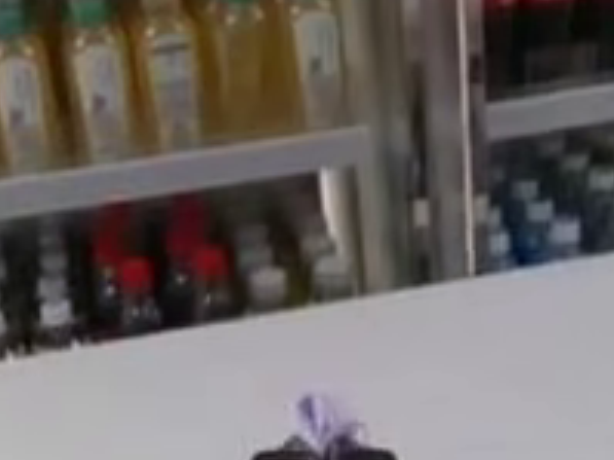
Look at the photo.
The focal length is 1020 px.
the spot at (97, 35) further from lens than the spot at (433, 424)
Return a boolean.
true
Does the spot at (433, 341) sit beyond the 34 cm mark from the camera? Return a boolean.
true
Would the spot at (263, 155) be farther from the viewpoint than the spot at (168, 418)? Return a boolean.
true
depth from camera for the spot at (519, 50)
107 cm
